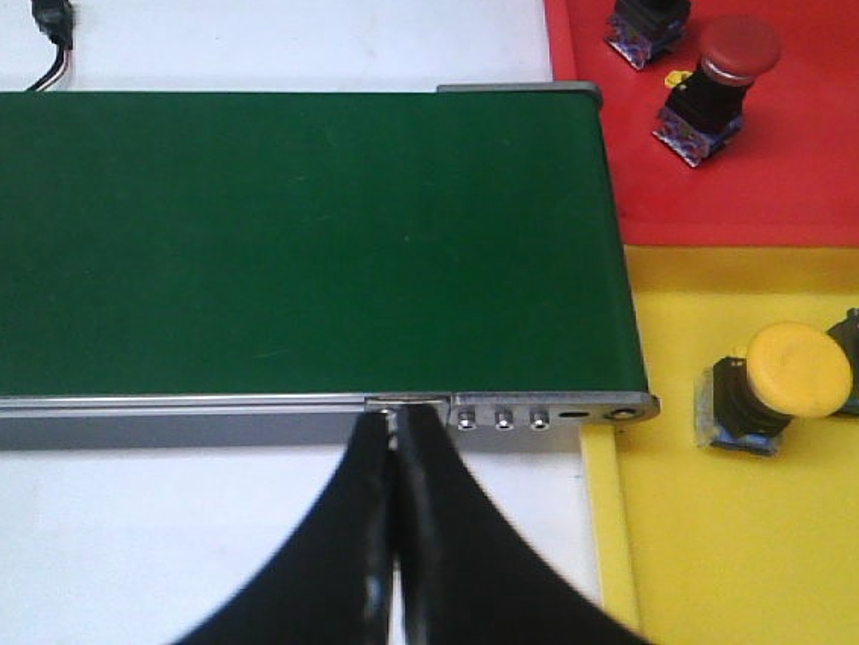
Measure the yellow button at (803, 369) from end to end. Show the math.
Real span ~ 3.7 cm
Edges: (747, 369), (850, 369)
Span in pixels = 850 - 747 = 103 px
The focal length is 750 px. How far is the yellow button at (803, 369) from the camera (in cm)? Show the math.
Depth = focal length * real span / span in pixels = 750 * 3.7 / 103 = 26.9 cm
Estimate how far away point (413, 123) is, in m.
0.34
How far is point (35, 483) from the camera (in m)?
0.34
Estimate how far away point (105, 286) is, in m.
0.30
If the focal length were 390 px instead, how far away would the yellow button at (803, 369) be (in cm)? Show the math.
Depth = focal length * real span / span in pixels = 390 * 3.7 / 103 = 14.0 cm
